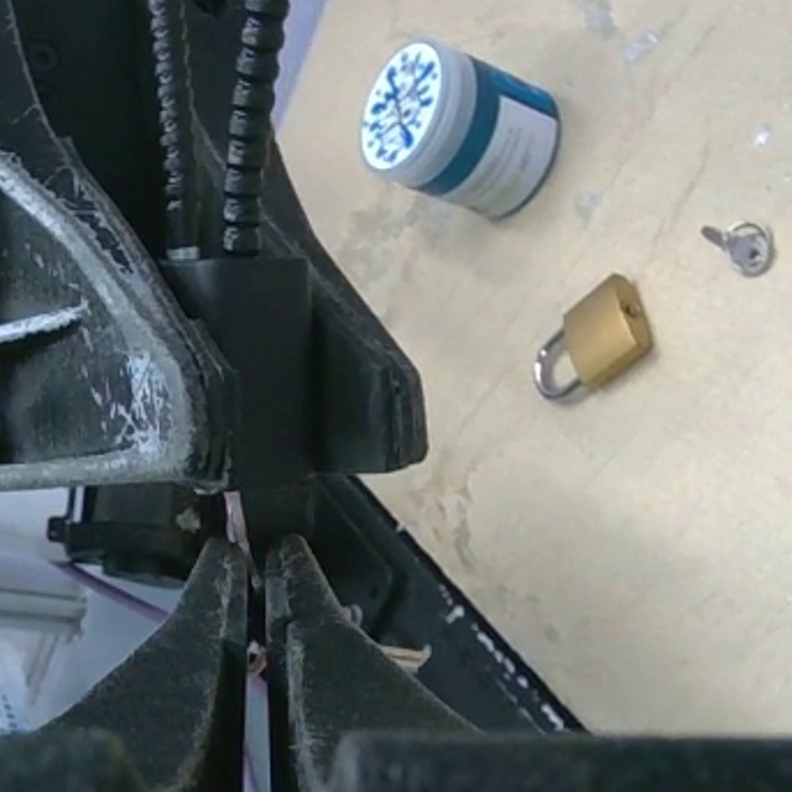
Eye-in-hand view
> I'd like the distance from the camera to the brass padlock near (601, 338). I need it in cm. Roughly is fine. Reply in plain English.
Measured from the camera, the brass padlock near (601, 338) is 40 centimetres away.
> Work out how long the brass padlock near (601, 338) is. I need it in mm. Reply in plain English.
Tip to tip, the brass padlock near (601, 338) measures about 58 millimetres.
